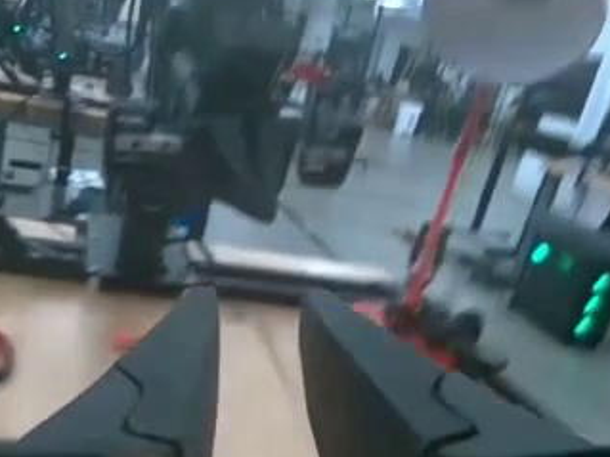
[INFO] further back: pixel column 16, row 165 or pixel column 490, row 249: Pixel column 490, row 249
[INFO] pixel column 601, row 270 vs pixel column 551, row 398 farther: Pixel column 601, row 270
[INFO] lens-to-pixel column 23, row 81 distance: 1.91 m
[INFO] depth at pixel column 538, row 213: 3.89 m
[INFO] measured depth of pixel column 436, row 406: 0.07 m
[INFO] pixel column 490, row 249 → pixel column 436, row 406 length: 4.72 m
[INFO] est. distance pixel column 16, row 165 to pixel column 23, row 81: 1.35 m
